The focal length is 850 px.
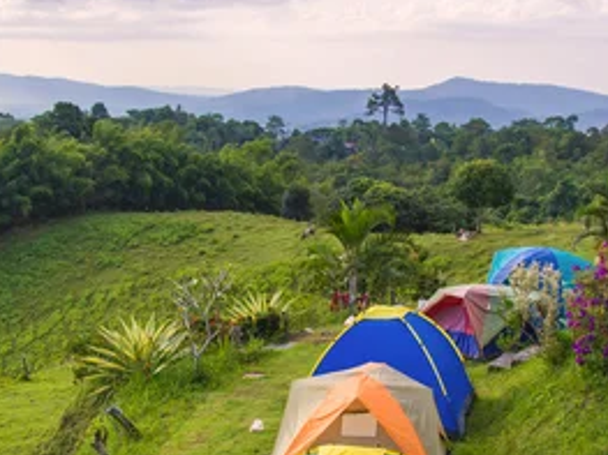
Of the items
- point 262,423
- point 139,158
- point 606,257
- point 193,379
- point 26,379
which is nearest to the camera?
point 606,257

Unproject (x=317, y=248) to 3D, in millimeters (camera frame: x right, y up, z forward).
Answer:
(337, -539, 21182)

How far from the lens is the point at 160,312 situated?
3068cm

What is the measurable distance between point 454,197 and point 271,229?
881 centimetres

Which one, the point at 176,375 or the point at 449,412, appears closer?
the point at 449,412

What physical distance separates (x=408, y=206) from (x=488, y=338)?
24.1 meters

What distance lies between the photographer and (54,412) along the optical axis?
1719cm

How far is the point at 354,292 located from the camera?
1992cm

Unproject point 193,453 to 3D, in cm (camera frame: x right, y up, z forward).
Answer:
(-154, -314, 1149)

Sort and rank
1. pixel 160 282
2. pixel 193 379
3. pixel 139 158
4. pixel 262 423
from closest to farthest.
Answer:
1. pixel 262 423
2. pixel 193 379
3. pixel 160 282
4. pixel 139 158

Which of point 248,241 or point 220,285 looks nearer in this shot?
point 220,285

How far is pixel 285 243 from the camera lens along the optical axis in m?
35.4

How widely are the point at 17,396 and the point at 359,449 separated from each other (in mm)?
13817

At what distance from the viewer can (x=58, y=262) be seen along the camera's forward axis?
3984cm

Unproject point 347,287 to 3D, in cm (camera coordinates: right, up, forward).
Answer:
(109, -153, 2125)

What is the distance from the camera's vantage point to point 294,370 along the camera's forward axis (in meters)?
15.5

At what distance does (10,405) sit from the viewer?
710 inches

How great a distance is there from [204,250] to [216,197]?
14.7 meters

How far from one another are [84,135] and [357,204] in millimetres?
40189

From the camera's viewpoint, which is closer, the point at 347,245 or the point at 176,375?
the point at 176,375

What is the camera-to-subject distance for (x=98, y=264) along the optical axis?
38.9 m

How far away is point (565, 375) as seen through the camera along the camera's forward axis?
1061 cm

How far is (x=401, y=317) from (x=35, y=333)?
2373 centimetres
